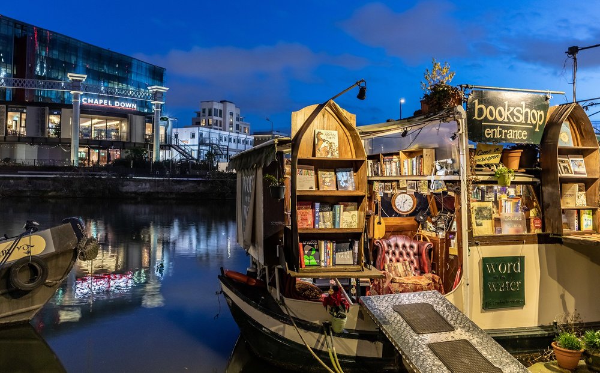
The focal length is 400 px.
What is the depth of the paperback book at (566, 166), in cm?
702.7
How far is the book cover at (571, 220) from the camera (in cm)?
706.6
